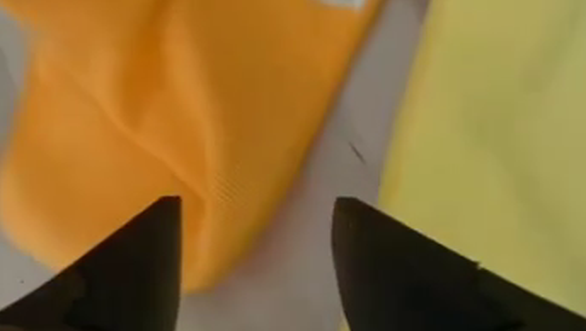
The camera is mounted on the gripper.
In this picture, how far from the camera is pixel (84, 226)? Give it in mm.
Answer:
236 mm.
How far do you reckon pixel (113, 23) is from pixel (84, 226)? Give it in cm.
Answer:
9.0 cm.
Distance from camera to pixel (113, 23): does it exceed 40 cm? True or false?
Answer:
False.
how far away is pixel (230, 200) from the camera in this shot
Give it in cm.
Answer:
21.3 cm.
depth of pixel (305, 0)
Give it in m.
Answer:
0.228 m.
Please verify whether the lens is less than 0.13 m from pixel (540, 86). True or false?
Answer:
False.
